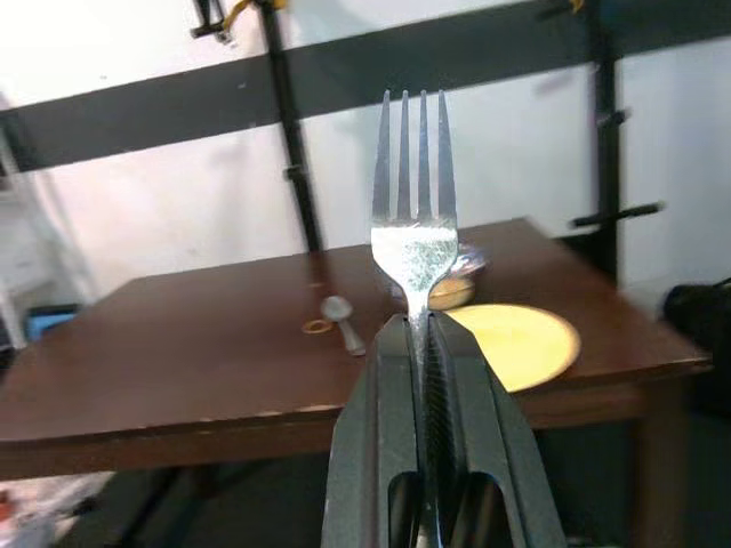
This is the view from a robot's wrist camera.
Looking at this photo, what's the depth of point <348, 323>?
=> approximately 0.621 meters
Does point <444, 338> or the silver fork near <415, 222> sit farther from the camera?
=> the silver fork near <415, 222>
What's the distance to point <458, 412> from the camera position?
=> approximately 0.074 meters
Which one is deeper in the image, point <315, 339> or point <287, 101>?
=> point <287, 101>
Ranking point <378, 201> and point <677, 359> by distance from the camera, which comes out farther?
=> point <677, 359>
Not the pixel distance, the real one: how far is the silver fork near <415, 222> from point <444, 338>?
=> approximately 0.043 meters
